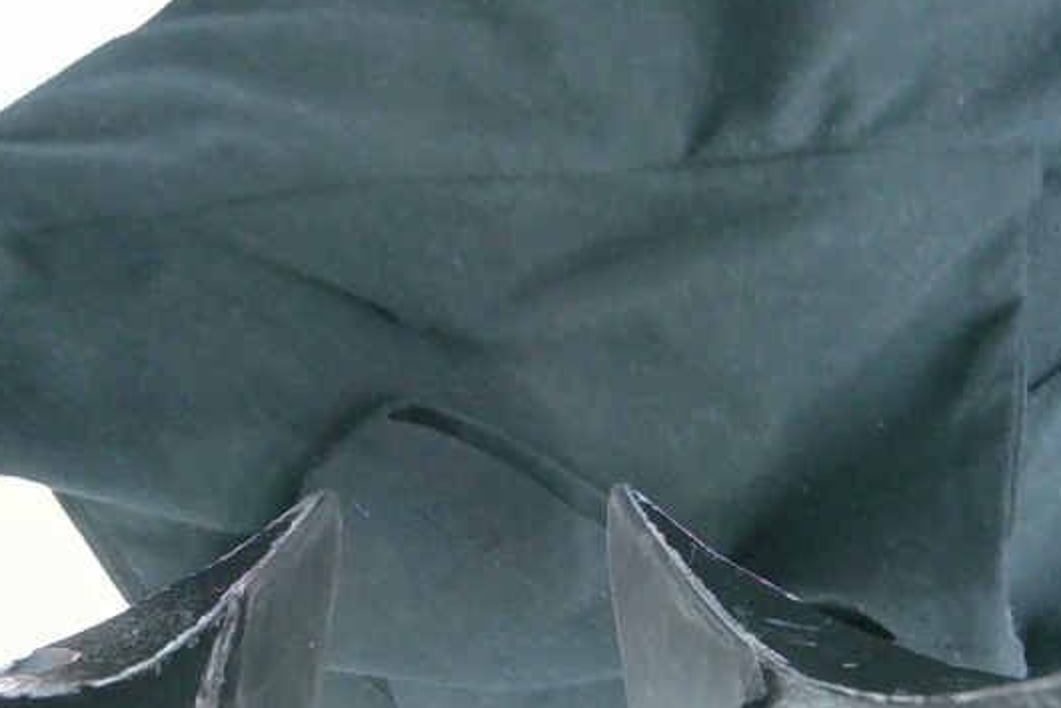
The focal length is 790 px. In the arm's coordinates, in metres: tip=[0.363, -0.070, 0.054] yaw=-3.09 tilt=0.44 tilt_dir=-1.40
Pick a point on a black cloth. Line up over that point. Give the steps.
Black cloth: at (464, 229)
Going straight down, the gripper lands at: (474, 478)
Gap right in the image ≈ -0.001 m
Gap up in the image ≈ 0.051 m
Image right, in the arm's axes = (cos(yaw), sin(yaw)) = (cos(-3.09), sin(-3.09)) = (-0.999, -0.052)
Image up, in the arm's axes = (-sin(yaw), cos(yaw)) = (0.052, -0.999)
Move = gap right · image right + gap up · image up = -0.001 · (-0.999, -0.052) + 0.051 · (0.052, -0.999) = (0.004, -0.051) m
Goal = tip + move = (0.363, -0.070) + (0.004, -0.051) = (0.367, -0.121) m
Length of the move = √(0.004² + (-0.051)²) = 0.051 m
Lined up before the move (within 0.02 m)? 0.051 ≥ 0.02, so no
